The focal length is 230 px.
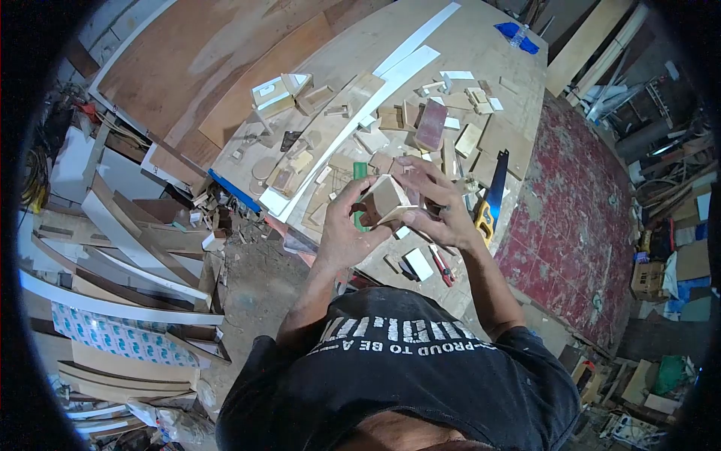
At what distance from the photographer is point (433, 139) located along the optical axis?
77.8 centimetres

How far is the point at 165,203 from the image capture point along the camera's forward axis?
1061 mm

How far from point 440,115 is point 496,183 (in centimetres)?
34.4

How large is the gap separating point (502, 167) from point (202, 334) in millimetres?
2076

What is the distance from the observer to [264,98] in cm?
69.4

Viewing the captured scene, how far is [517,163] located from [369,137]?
0.64 m

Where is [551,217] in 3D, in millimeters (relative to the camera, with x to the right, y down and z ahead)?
(1491, -131, 1506)

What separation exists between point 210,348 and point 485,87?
239.1cm

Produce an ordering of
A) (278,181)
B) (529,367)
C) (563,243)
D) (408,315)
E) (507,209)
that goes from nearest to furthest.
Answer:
1. (529,367)
2. (408,315)
3. (278,181)
4. (507,209)
5. (563,243)

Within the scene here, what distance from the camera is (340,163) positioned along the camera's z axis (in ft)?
2.56

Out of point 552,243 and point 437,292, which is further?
point 552,243

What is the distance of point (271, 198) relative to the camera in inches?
28.55

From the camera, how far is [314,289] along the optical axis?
1.073ft

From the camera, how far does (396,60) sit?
836mm

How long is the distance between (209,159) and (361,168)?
3.377 feet

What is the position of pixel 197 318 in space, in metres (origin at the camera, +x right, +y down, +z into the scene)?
(-1.236, 0.599, 1.197)

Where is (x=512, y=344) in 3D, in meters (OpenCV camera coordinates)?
(0.232, 0.185, 0.300)

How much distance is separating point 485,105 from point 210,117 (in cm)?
141.9

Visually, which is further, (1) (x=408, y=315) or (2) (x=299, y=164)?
(2) (x=299, y=164)

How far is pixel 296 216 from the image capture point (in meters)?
0.76

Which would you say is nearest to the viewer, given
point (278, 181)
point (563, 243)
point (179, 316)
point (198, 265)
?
point (278, 181)

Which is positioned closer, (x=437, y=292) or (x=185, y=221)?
(x=437, y=292)

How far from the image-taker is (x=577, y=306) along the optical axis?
1.44m
